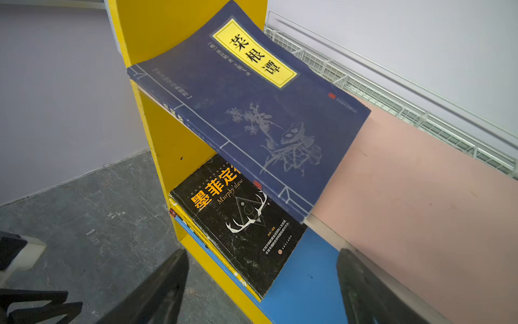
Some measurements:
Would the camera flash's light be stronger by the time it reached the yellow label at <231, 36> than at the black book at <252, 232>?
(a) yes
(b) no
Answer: (a) yes
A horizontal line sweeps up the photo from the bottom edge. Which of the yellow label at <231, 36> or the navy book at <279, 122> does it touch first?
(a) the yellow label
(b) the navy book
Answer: (b) the navy book
